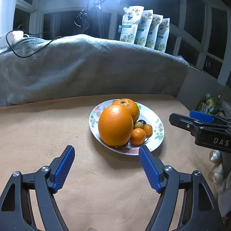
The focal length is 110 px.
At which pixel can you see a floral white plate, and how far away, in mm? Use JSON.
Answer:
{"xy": [157, 122], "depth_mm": 272}

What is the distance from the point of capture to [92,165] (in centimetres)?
18.6

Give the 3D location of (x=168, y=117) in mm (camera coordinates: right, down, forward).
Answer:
(180, 6, 340)

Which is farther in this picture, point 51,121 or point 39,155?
point 51,121

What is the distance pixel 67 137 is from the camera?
0.726 ft

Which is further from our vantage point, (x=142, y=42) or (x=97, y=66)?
(x=142, y=42)

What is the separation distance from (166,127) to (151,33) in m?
0.460

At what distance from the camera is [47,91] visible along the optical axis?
25.5 centimetres

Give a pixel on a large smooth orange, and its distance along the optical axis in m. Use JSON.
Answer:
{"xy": [115, 128], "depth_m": 0.175}

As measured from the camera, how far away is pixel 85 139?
0.228 metres

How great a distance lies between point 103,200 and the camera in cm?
13.6

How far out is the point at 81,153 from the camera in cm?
20.0

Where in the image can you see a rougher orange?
[129,106]

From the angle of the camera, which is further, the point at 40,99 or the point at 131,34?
the point at 131,34

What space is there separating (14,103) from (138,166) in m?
0.391

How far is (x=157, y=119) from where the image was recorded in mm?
278

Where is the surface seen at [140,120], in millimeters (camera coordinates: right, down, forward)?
(66, 12, 279)

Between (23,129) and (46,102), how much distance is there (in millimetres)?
110

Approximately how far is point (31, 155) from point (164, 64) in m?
0.482

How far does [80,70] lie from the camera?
26.0 cm
